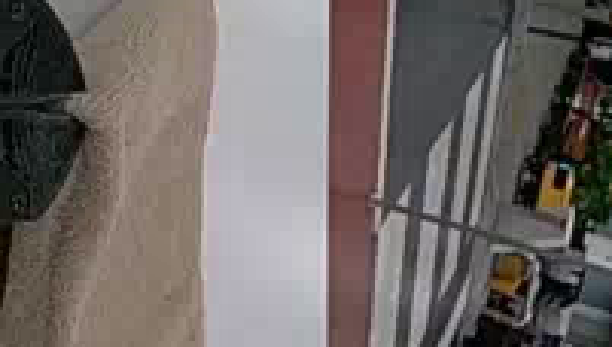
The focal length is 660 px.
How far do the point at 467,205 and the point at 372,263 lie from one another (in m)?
2.63

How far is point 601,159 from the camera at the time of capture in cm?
1061.5

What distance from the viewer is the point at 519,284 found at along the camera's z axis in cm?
886.8

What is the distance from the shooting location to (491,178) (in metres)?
7.34

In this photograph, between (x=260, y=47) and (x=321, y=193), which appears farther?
(x=321, y=193)

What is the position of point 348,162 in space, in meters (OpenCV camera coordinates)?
(0.217, -0.060, 3.370)

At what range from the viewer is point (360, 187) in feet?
11.92

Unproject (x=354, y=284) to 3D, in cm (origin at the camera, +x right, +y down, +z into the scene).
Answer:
(28.3, 63.6, 391.7)

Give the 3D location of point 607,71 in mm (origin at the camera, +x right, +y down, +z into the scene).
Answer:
(5942, -2019, 12828)

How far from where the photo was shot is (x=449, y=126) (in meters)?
5.07

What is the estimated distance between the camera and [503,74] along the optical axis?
652.1cm

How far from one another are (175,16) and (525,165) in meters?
9.99

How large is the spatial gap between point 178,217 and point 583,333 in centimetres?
1216.9

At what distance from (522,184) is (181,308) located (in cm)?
973.9

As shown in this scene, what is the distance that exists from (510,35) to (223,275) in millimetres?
6428

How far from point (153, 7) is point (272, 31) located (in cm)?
14.2

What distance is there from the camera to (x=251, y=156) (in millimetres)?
466

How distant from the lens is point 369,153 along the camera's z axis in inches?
141.75

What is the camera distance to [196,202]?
40.7 cm
